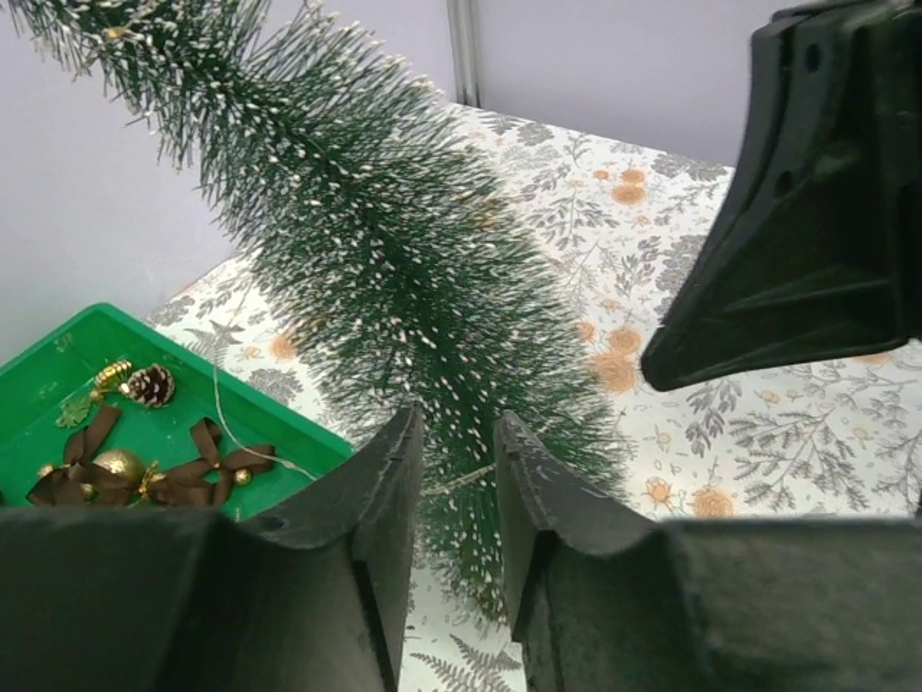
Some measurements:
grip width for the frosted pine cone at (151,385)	3.8 centimeters
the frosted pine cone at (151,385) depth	50.8 centimeters
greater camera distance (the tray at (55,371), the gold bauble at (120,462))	The tray
